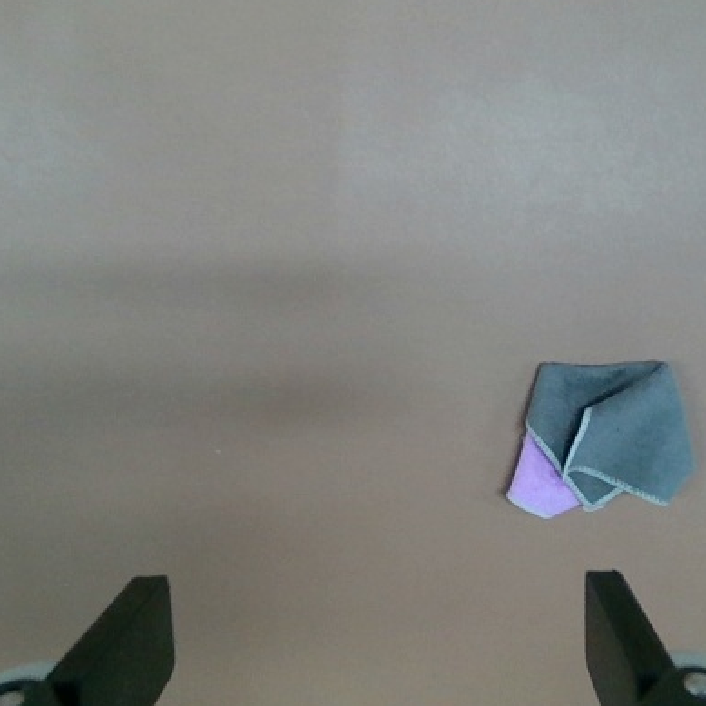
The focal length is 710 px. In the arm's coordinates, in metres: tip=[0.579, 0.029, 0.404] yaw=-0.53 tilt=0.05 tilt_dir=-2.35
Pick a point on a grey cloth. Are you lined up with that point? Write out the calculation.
Grey cloth: at (608, 423)
Where the gripper would land: (417, 315)
Error right in the image: about 0.151 m
Error up in the image: about -0.086 m
Image right, in the arm's axes = (cos(yaw), sin(yaw)) = (cos(-0.53), sin(-0.53)) = (0.863, -0.506)
Image up, in the arm's axes = (-sin(yaw), cos(yaw)) = (0.506, 0.863)
Move = error right * image right + error up * image up = 0.151 * (0.863, -0.506) + (-0.086) * (0.506, 0.863) = (0.087, -0.151) m
Goal = tip + move = (0.579, 0.029) + (0.087, -0.151) = (0.666, -0.122) m
Distance to move = sqrt(0.087^2 + (-0.151)^2) = 0.174 m
Lined up (within 0.02 m)? 0.174 >= 0.02, so no
